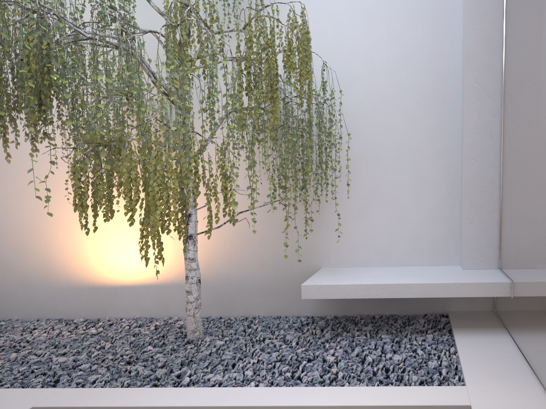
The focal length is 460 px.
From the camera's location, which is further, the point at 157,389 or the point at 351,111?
the point at 351,111

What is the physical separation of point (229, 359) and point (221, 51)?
73.9 inches

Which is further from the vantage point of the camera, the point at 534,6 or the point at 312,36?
the point at 312,36

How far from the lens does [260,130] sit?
115 inches

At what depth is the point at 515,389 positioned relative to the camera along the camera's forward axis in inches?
79.9

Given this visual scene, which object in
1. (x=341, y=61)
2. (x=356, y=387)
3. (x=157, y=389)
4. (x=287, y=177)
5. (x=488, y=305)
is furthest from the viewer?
(x=341, y=61)

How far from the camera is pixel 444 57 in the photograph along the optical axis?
3.51m

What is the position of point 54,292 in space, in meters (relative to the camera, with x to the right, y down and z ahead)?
(-1.82, 0.78, 4.59)

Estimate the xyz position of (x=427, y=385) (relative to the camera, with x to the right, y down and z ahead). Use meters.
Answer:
(0.82, 0.98, 2.29)

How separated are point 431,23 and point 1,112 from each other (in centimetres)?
280

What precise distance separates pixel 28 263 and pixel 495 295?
13.0 ft

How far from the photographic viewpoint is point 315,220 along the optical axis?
3869 millimetres

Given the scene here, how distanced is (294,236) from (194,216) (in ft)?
2.67

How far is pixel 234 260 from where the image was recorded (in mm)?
4090

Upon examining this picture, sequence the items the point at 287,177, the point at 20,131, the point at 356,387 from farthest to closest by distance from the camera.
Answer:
the point at 20,131 → the point at 287,177 → the point at 356,387

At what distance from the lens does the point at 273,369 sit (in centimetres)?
283

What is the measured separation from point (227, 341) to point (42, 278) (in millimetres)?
2032

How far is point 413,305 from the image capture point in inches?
143

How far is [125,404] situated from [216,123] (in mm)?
1520

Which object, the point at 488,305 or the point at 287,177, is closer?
the point at 287,177

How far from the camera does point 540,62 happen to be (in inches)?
85.3

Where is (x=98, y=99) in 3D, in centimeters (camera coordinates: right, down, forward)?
(-84, -51, 264)

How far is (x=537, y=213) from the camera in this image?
2.18 meters
